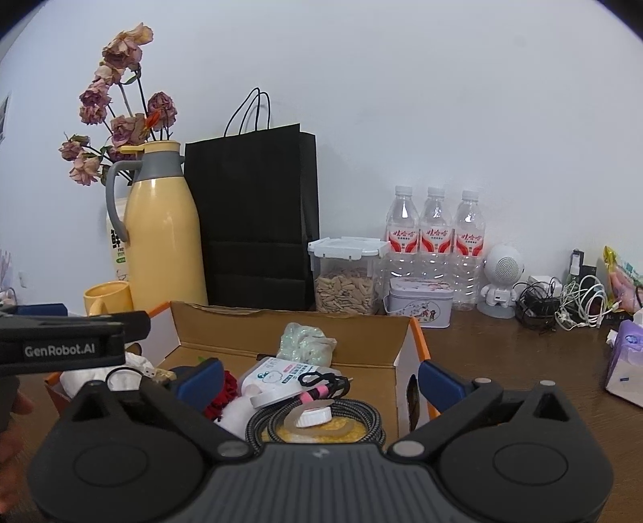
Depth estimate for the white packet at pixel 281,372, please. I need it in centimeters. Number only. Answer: 27.6
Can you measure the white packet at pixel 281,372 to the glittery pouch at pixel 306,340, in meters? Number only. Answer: 0.055
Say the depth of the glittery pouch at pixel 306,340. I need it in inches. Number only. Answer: 12.6
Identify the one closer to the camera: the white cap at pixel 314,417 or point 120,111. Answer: white cap at pixel 314,417
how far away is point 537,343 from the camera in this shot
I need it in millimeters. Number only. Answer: 390
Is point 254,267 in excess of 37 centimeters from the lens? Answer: Yes
